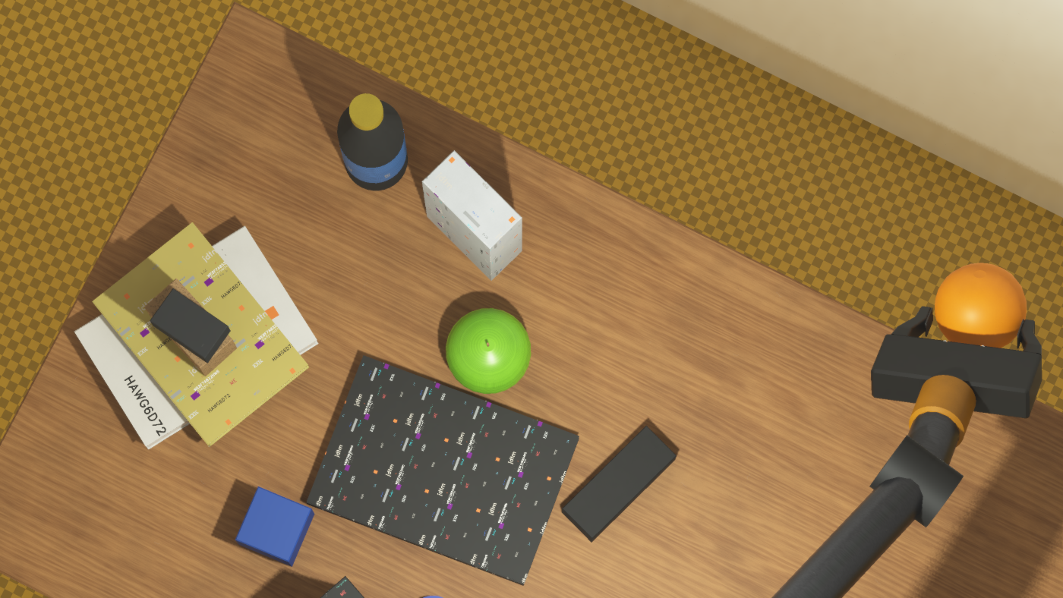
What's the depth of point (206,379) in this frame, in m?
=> Around 3.53 metres.
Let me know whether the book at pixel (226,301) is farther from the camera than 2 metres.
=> Yes.
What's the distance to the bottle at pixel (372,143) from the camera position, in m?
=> About 3.43 metres from the camera.
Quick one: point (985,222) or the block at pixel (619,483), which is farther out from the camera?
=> Point (985,222), by depth.
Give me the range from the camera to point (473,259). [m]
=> I'd say 3.57 metres.
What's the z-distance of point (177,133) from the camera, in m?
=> About 3.61 metres from the camera.
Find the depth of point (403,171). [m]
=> I'd say 3.59 metres.
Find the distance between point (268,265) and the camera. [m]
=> Point (268,265) sits about 3.56 metres away.
